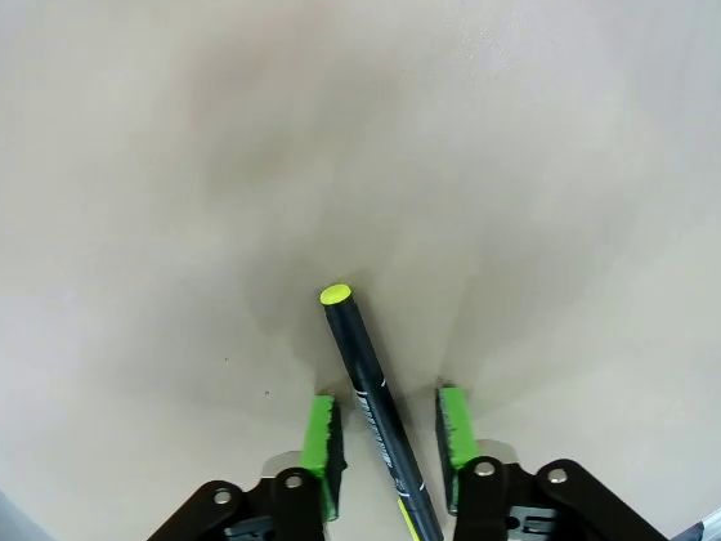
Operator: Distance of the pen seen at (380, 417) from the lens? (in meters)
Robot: 0.148 meters
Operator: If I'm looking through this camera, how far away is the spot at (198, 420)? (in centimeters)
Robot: 16.3 centimeters
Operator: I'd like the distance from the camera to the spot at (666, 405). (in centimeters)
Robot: 15.9 centimeters
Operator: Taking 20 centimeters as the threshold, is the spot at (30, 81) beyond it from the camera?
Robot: Nope
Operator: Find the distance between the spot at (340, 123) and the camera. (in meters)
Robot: 0.122 meters
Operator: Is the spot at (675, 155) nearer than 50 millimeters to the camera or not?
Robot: Nope
